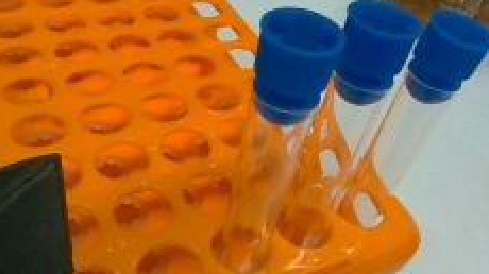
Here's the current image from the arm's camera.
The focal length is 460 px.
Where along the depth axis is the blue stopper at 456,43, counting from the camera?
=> I'd estimate 107 mm.
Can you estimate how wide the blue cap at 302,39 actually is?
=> Around 14 mm across.
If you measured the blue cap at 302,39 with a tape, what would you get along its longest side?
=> Probably 22 mm.
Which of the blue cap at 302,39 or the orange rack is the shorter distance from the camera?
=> The blue cap, it seems.
